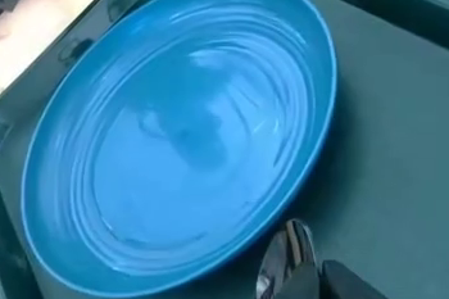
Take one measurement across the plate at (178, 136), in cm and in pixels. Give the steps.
Physical size ≈ 23.0 cm
Edge pixels: (47, 269), (311, 5)
Size in the image = √((311 - 47)² + (269 - 5)²) = 373 px
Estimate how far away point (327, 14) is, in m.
0.28
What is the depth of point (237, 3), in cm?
29.1
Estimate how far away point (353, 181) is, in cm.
22.9
